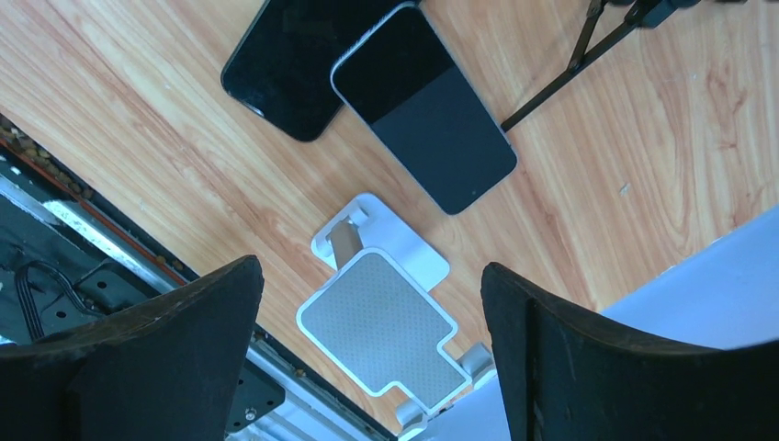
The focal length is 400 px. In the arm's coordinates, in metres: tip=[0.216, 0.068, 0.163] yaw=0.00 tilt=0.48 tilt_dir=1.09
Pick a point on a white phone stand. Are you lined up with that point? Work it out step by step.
White phone stand: pixel (377, 327)
Going straight down, the gripper lands at: (330, 153)
Gap right in the picture ≈ 0.009 m
Gap up in the picture ≈ -0.064 m
Picture right, in the arm's axes = (cos(yaw), sin(yaw)) = (cos(0.00), sin(0.00)) = (1.000, 0.000)
Picture up, in the arm's axes = (-sin(yaw), cos(yaw)) = (0.000, 1.000)
Move = gap right * picture right + gap up * picture up = 0.009 * (1.000, 0.000) + (-0.064) * (0.000, 1.000) = (0.009, -0.064) m
Target = tip + move = (0.216, 0.068) + (0.009, -0.064) = (0.225, 0.004) m
Distance to move = sqrt(0.009^2 + (-0.064)^2) = 0.065 m
Lined up (within 0.02 m)? 0.065 >= 0.02, so no
